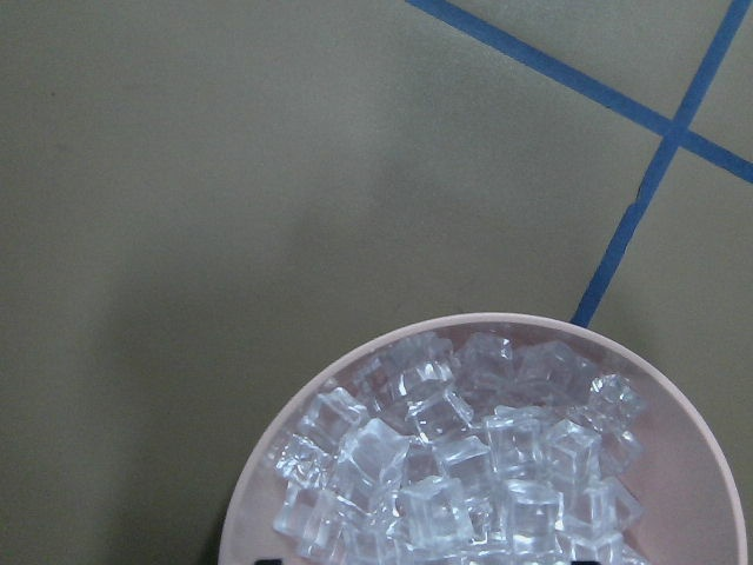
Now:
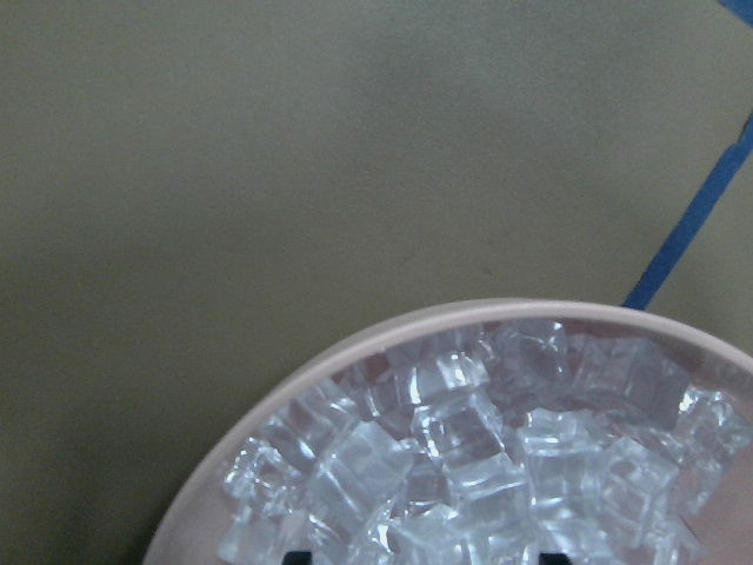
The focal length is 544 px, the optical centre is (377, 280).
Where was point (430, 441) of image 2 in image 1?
[421, 432]
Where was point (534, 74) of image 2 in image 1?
[478, 167]
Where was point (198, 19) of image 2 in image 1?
[240, 151]
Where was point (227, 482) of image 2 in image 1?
[277, 467]
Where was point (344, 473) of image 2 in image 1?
[361, 458]
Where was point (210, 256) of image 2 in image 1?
[254, 313]
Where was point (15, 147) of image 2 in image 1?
[117, 247]
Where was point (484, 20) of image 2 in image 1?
[437, 134]
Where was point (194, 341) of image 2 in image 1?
[245, 378]
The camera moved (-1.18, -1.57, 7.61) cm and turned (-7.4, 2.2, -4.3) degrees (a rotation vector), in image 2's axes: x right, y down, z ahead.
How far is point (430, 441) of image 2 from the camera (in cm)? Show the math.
Match in image 1: (421, 432)
Lens distortion: small
Without the rotation = (421, 432) rotated by (7.4, -2.2, 4.3) degrees = (391, 360)
Shift in y = 360 − 441 = -81 px
Pixels from centre = 360 − 280 = 80 px
Depth = (focal length × move down − pixels from centre × move ahead) / shift = (544 × (-1.57) − 80 × 7.61) / (-81) = (-854.08 − 608.8) / (-81) = -1462.88 / (-81) = 18.1 cm
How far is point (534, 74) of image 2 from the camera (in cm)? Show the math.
Match in image 1: (478, 167)
Lens distortion: small
Without the rotation = (478, 167) rotated by (7.4, -2.2, 4.3) degrees = (471, 100)
Shift in x = 471 − 534 = -63 px
Pixels from centre = 471 − 377 = 94 px
Depth = (focal length × move right − pixels from centre × move ahead) / shift = (544 × (-1.18) − 94 × 7.61) / (-63) = (-641.92 − 715.34) / (-63) = -1357.26 / (-63) = 21.5 cm
